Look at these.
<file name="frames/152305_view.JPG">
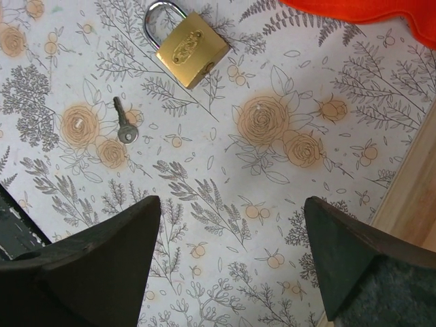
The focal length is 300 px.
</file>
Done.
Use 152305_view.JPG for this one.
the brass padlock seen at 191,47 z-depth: 23.4 centimeters
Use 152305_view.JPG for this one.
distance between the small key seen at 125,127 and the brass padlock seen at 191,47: 9.4 centimeters
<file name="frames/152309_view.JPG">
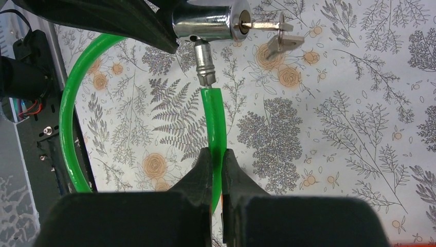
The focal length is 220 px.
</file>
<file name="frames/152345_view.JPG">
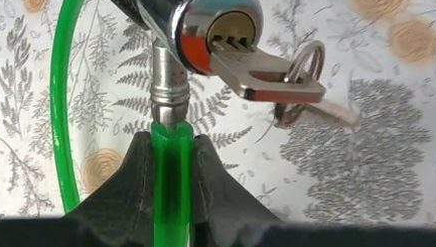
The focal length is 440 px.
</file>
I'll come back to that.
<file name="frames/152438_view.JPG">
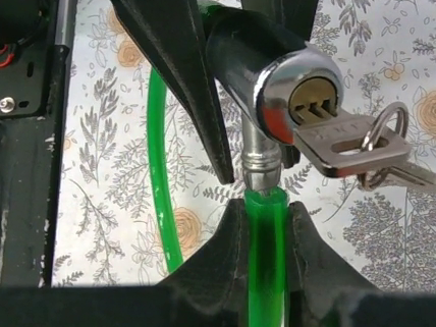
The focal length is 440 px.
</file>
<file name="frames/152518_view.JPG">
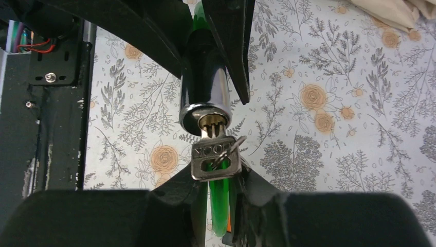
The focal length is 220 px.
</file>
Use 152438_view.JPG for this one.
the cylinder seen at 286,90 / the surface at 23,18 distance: 40.8 centimeters
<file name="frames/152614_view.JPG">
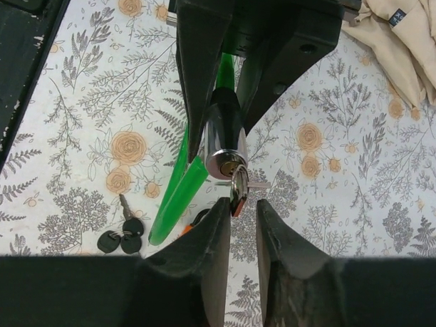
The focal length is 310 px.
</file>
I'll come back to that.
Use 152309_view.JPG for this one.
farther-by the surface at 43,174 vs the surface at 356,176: 10.7 centimeters
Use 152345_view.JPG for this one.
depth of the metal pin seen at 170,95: 11.9 centimeters
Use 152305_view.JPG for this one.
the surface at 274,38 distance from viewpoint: 23.5 centimeters
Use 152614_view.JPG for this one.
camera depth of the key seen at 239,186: 14.5 centimeters
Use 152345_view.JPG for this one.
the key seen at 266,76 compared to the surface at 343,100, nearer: the key seen at 266,76
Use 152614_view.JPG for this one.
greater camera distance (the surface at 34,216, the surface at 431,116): the surface at 431,116
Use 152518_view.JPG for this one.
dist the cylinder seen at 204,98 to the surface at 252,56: 27.9 centimeters
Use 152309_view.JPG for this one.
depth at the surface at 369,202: 27.6 centimeters
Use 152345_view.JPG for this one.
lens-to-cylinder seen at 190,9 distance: 8.6 centimeters
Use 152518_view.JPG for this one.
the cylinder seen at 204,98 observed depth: 8.7 centimeters
